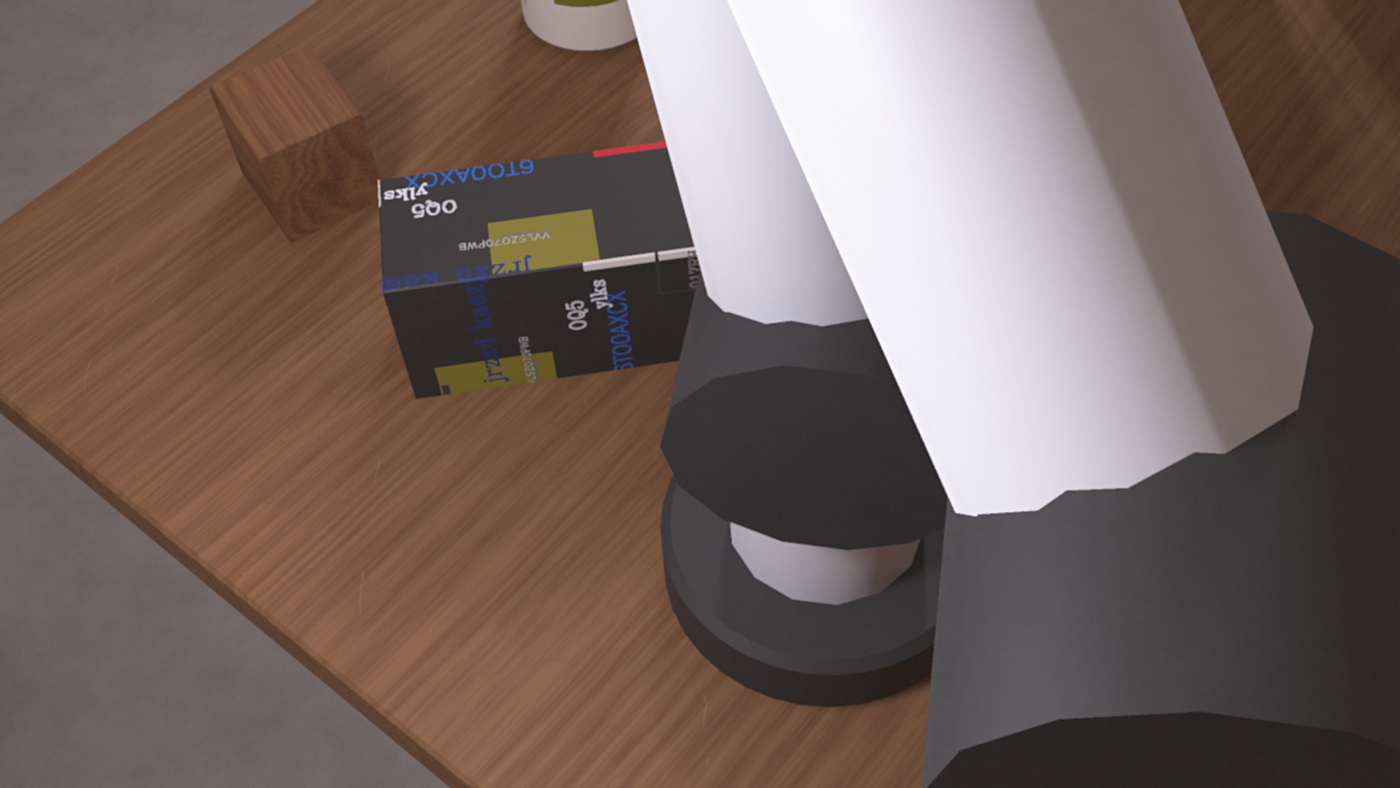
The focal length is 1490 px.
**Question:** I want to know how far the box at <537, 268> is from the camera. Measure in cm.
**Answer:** 59.6 cm

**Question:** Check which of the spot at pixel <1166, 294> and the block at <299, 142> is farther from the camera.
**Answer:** the block at <299, 142>

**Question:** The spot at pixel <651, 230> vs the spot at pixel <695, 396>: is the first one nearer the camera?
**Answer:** no

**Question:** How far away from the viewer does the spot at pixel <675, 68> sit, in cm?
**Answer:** 35.9 cm

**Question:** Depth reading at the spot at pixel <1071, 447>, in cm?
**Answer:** 25.2 cm

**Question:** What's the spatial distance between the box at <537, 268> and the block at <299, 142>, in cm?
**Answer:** 14.9 cm

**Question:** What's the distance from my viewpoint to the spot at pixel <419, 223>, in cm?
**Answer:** 61.2 cm

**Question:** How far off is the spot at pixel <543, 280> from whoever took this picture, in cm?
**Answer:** 60.1 cm

